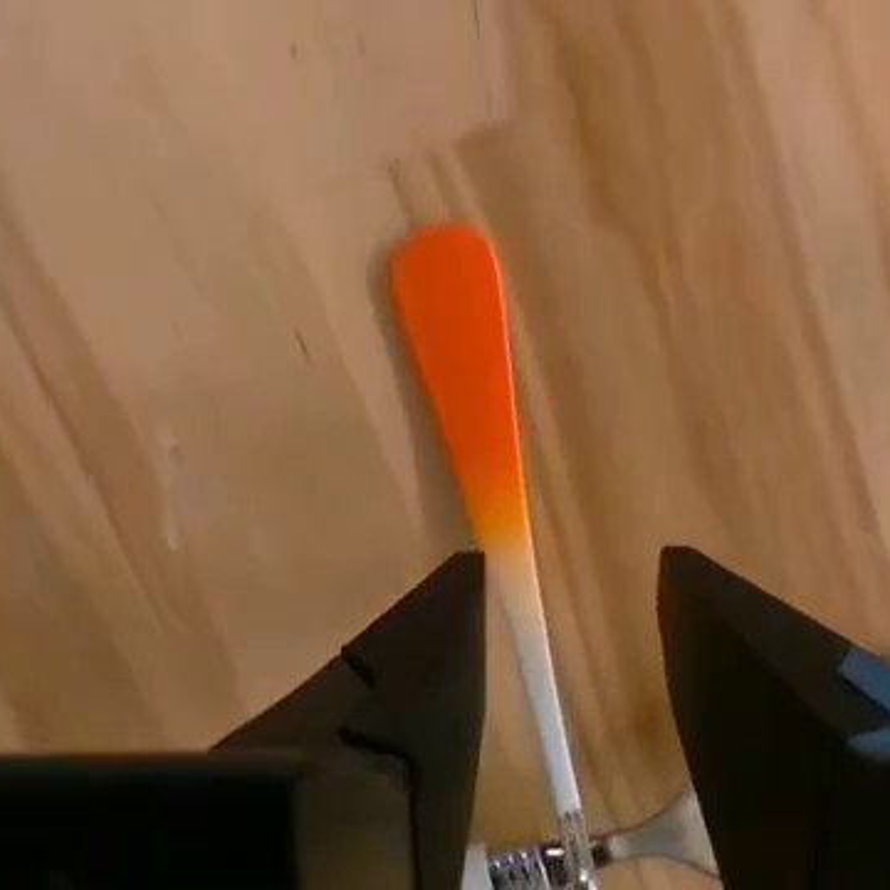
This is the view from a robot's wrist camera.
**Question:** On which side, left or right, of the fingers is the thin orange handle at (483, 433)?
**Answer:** left

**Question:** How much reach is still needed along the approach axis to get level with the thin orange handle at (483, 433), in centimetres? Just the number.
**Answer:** 2.7

